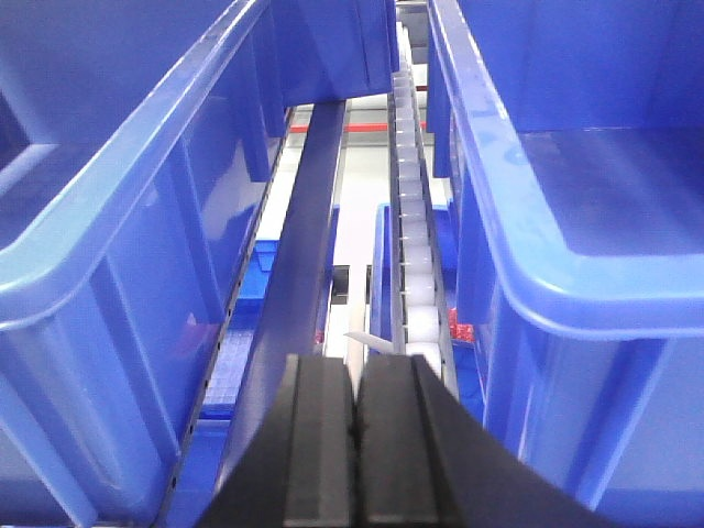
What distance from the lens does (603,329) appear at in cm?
15.1

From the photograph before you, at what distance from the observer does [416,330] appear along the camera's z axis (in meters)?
0.38

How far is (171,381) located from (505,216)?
195mm

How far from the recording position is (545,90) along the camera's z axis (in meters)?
0.56

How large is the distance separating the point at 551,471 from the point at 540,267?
0.10 m

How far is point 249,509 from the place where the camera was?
6.9 cm

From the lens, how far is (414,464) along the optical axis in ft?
0.26

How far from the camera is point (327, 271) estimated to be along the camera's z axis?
408 millimetres

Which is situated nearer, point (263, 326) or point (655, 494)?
point (655, 494)

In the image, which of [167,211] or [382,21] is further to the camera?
[382,21]

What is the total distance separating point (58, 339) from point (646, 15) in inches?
22.06

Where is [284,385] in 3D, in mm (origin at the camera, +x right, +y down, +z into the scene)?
(-12, 26, 100)

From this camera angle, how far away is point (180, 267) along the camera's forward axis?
11.53 inches

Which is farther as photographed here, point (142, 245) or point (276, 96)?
point (276, 96)

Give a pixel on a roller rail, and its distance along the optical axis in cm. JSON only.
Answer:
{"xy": [417, 254], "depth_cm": 45.1}

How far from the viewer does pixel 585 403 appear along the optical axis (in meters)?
0.19

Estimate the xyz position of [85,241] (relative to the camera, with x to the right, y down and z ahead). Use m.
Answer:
(-0.086, -0.001, 0.177)

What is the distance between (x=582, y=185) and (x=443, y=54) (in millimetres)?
252
